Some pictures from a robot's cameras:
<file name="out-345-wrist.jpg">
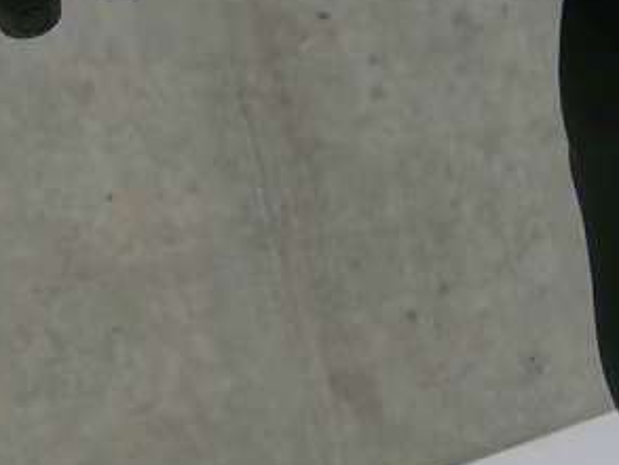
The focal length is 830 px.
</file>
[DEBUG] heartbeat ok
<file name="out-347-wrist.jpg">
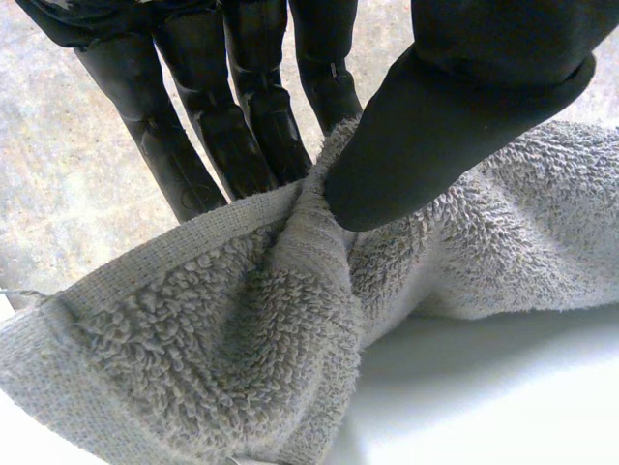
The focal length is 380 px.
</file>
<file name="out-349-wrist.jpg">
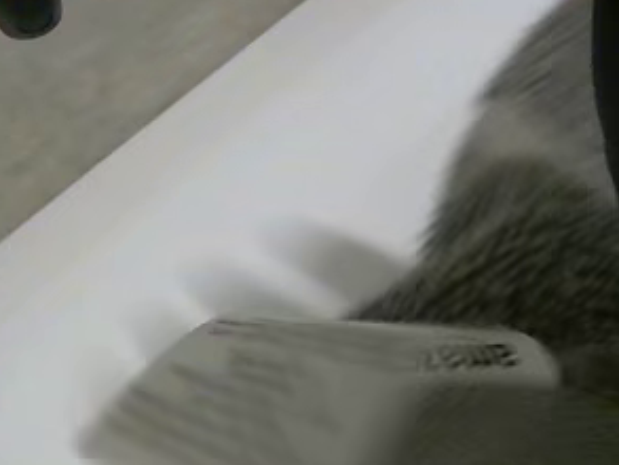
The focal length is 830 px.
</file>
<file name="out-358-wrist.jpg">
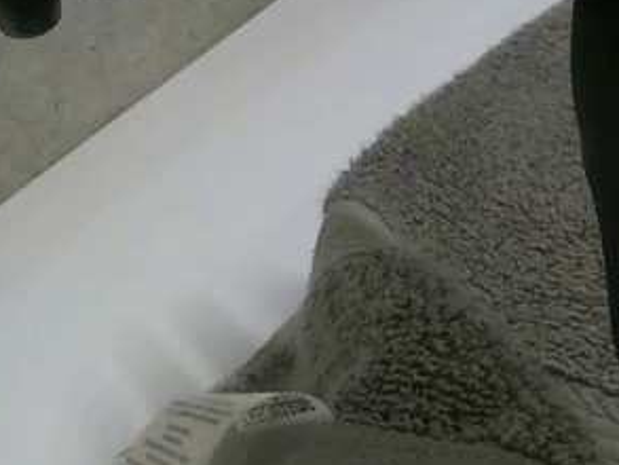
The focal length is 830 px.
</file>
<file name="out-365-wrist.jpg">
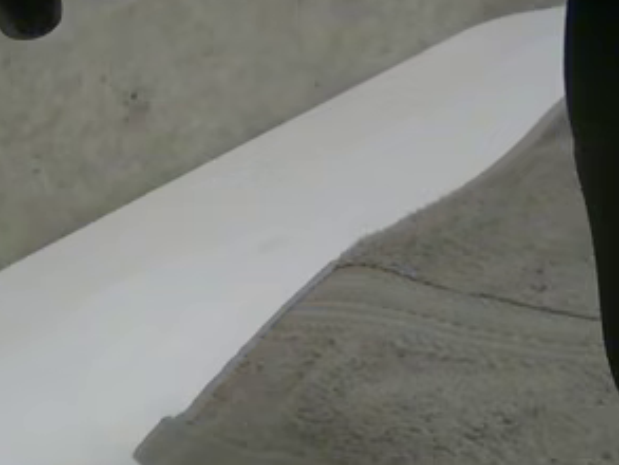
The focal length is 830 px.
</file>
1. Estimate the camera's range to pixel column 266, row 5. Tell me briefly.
Looks like 72.0 cm.
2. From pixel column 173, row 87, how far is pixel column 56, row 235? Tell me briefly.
approx 15.4 cm
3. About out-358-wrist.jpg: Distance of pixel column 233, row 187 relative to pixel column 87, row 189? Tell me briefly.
Around 13.4 cm, point to point.
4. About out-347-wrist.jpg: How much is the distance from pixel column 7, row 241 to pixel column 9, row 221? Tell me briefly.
About 2.8 cm.
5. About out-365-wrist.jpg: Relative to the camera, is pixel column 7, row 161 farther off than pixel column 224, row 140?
No
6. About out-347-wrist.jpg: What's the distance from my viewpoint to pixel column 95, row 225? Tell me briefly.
The depth is 56.6 cm.
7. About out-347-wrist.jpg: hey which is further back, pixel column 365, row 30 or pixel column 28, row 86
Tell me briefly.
Pixel column 365, row 30 is more distant.
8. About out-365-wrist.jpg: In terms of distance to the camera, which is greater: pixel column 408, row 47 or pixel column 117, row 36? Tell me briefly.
Pixel column 408, row 47 is the farther one.
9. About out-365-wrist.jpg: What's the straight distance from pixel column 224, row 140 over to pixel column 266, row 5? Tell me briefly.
Roughly 12.1 cm.
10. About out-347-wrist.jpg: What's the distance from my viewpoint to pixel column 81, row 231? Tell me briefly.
56.3 cm, roughly.
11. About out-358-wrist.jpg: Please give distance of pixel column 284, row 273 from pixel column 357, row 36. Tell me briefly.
approx 21.3 cm
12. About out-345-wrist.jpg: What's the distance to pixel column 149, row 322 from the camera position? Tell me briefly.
Estimated at 67.9 cm.
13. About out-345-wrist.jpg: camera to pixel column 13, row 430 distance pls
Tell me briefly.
64.5 cm from the camera.
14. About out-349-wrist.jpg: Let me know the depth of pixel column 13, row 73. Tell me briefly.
The camera is 51.3 cm from pixel column 13, row 73.
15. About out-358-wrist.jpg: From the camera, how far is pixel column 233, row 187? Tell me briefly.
It's 46.4 cm away.
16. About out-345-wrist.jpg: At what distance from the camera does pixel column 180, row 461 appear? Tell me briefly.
Around 69.0 cm.
